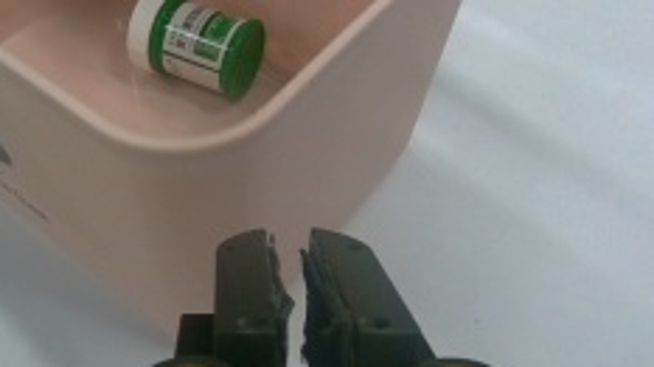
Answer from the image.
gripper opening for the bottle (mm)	33
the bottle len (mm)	64
